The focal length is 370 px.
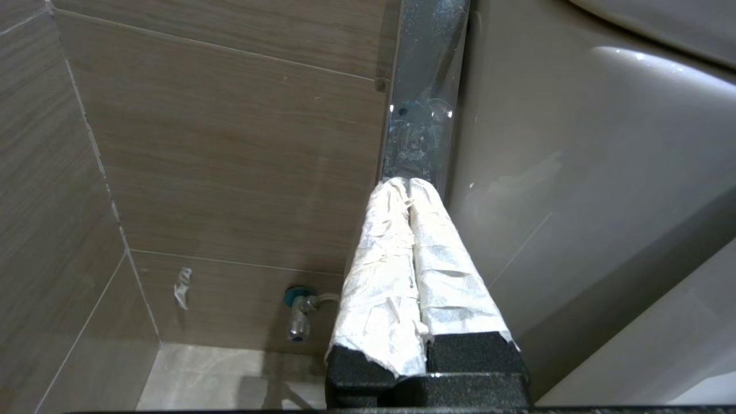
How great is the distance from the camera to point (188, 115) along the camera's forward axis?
1.286 ft

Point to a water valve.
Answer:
(298, 313)

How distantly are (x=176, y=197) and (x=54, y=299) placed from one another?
0.536 feet

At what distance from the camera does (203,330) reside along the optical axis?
657 millimetres

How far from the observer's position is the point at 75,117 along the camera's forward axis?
386mm

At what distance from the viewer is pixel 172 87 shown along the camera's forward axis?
0.37 metres

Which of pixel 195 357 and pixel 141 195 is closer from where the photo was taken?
pixel 141 195

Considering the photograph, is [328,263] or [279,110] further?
[328,263]

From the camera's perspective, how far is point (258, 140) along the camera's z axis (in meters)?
0.41

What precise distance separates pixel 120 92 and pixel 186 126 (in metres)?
0.07

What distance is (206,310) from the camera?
61.7 centimetres

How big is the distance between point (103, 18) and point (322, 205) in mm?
280

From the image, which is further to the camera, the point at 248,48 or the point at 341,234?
the point at 341,234

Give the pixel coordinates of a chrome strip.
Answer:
[422, 86]

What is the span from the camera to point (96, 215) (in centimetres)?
45.2

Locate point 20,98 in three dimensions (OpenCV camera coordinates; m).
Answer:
(-0.304, -0.098, 0.323)

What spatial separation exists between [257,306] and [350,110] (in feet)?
1.25

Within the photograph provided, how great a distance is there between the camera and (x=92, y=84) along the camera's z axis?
0.38m

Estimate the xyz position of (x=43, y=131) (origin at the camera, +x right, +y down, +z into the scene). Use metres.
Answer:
(-0.309, -0.074, 0.350)
